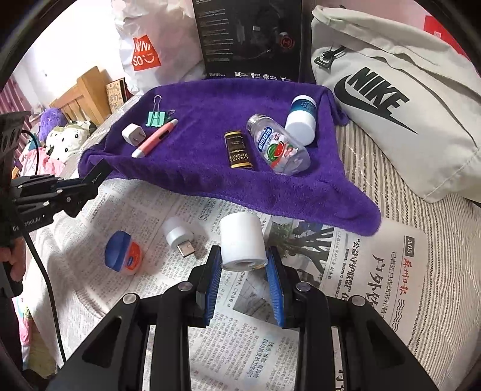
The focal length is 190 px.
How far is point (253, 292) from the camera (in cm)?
13.4
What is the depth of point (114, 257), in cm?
12.1
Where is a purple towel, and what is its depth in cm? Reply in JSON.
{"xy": [192, 152], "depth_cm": 21.3}
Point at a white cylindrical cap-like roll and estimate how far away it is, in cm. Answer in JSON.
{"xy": [243, 247], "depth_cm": 10.3}
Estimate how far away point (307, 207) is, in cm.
14.9
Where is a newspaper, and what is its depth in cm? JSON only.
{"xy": [243, 350], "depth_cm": 10.8}
